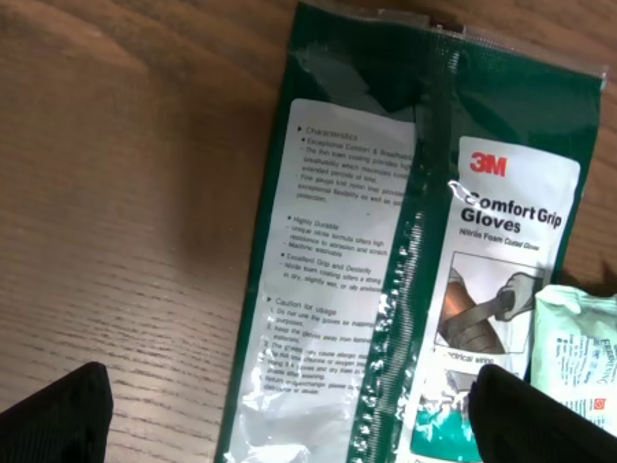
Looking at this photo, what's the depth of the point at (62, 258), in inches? Around 6.9in.
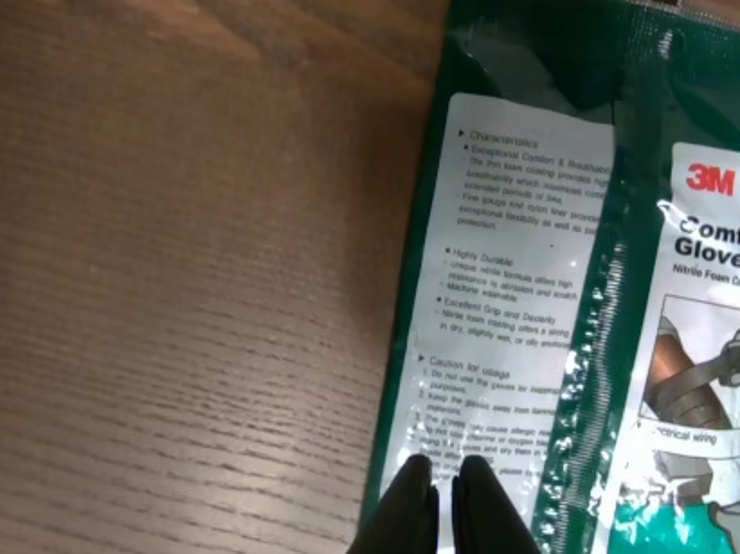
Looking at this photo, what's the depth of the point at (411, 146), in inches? Around 7.3in.
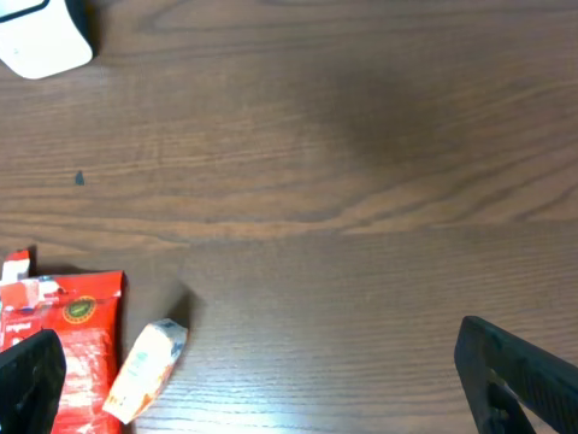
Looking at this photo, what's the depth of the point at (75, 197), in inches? Around 14.8in.
